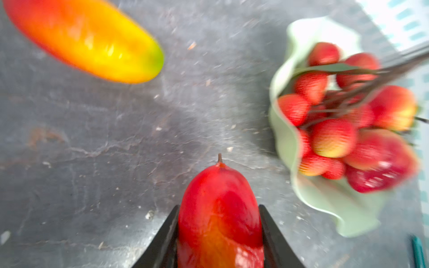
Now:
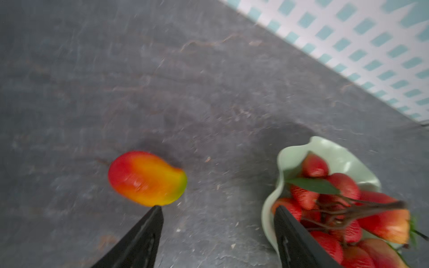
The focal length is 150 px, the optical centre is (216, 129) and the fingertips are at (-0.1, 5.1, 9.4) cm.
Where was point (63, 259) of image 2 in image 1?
out of view
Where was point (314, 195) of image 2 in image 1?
[323, 85]
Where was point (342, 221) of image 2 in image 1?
[356, 103]
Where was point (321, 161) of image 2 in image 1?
[332, 47]
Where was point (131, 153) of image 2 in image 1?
out of view
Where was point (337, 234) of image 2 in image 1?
[350, 119]
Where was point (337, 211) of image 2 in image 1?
[353, 91]
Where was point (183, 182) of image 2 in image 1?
[156, 48]
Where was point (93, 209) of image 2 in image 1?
[4, 88]
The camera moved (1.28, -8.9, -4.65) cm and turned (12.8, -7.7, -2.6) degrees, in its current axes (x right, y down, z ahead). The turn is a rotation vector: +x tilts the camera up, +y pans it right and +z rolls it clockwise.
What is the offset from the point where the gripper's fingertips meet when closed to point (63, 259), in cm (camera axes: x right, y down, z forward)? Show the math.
Same point in image 1: out of view, so can't triangulate
Depth ≈ 14.8 cm
Right of the camera ≈ -15.2 cm
Down from the camera ≈ 12.0 cm
Offset = (right, down, depth) - fingertips = (-15.2, 12.0, 14.8) - (-0.1, 5.1, 9.4) = (-15.1, 6.9, 5.4) cm
Would the fingertips close on that exact spot? no
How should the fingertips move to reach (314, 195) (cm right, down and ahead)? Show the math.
Same point in image 1: (323, 85)
Lens distortion: small, but non-square pixels can throw off triangulation
Depth ≈ 20.5 cm
Right of the camera ≈ 13.3 cm
Down from the camera ≈ 8.5 cm
Offset = (right, down, depth) - fingertips = (13.3, 8.5, 20.5) - (-0.1, 5.1, 9.4) = (13.4, 3.4, 11.1) cm
Would the fingertips close on that exact spot? no
